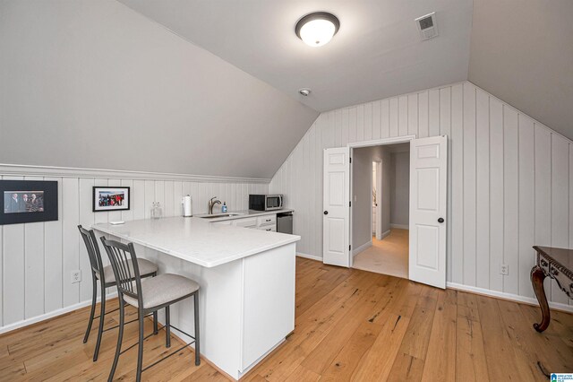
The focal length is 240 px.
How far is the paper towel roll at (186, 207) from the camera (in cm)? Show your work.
Opposite edges: (186, 195), (187, 217)
True span ~ 31.0 cm
Span in pixels = sqrt((187 - 186)**2 + (217 - 195)**2) = 22 px
Distance = focal length * true span / span in pixels = 240 * 31.0 / 22 = 338.2 cm
